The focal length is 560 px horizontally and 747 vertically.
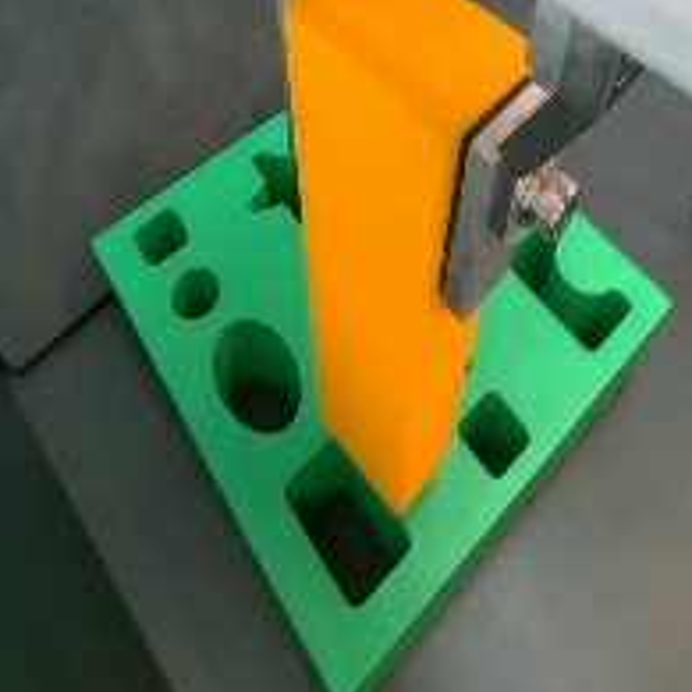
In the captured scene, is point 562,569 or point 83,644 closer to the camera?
point 83,644

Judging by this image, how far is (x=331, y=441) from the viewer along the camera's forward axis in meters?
0.267

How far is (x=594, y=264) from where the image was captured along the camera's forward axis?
30.7 cm

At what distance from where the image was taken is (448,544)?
243 millimetres

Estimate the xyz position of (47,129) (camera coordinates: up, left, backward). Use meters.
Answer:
(0.099, 0.181, -0.333)

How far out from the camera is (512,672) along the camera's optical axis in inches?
10.53

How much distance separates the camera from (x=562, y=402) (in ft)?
0.890

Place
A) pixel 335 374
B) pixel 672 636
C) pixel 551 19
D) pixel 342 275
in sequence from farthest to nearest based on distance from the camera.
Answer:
pixel 672 636 → pixel 335 374 → pixel 342 275 → pixel 551 19

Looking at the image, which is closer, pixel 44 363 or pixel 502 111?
pixel 502 111

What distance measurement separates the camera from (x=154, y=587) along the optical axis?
28.6 cm

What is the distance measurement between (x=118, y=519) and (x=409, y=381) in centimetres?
20.4

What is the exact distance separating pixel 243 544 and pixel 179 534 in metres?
0.035

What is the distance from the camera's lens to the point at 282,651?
10.75 inches

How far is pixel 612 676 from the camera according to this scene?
0.873ft

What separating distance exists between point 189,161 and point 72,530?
0.645ft

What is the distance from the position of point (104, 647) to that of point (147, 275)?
14.1cm

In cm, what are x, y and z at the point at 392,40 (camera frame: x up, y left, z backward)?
(4.9, -1.0, -11.7)

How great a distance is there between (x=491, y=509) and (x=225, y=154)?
222 mm

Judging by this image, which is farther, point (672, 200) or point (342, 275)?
point (672, 200)

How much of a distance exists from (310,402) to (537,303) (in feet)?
0.420

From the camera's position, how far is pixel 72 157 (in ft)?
1.125

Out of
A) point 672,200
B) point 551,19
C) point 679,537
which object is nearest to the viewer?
point 551,19

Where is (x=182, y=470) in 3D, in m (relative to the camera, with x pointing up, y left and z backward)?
(-0.052, 0.091, -0.313)
